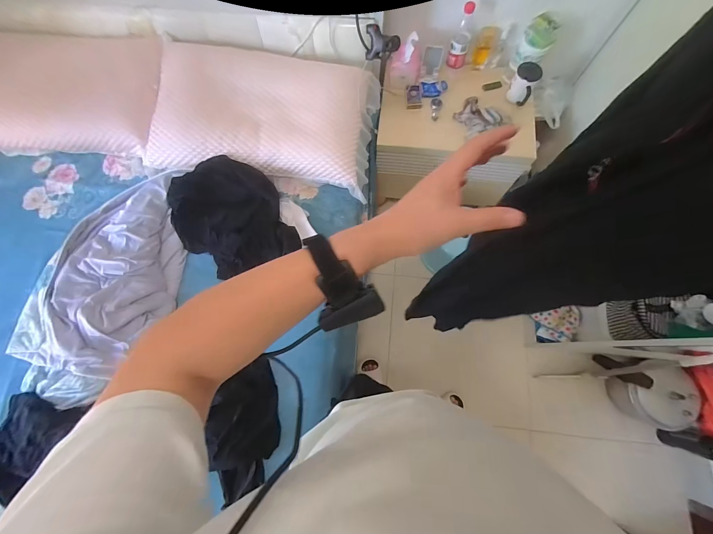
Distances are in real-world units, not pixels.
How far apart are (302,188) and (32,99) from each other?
103.4 centimetres

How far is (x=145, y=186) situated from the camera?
1002 mm

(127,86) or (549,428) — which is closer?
(127,86)

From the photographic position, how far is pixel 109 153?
42.05 inches

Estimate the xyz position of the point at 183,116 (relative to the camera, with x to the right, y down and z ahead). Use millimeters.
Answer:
(-576, -501, 1006)

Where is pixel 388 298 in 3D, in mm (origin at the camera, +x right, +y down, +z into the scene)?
(156, 156, 1484)

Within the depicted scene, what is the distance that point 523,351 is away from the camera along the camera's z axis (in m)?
1.43

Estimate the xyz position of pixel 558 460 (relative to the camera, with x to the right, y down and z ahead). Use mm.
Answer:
(882, 847, 1321)

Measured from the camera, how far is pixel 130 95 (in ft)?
3.12

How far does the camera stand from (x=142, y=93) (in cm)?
97.8

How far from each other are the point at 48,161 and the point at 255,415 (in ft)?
3.76

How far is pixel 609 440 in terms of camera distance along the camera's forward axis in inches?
50.82

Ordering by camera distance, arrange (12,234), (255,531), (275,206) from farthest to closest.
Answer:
1. (12,234)
2. (275,206)
3. (255,531)

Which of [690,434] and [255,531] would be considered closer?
[255,531]

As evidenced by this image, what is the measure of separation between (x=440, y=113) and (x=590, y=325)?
3.400ft

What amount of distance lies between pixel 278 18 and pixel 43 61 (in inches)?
36.26

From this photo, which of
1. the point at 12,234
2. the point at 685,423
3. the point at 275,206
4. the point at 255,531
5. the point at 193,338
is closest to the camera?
the point at 255,531

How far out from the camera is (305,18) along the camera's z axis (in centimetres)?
97.6

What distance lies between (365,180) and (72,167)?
3.428ft

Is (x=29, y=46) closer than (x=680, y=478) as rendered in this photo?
Yes

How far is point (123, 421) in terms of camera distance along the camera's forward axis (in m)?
0.19

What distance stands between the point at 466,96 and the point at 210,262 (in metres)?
1.11

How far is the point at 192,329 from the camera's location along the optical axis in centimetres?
26.1
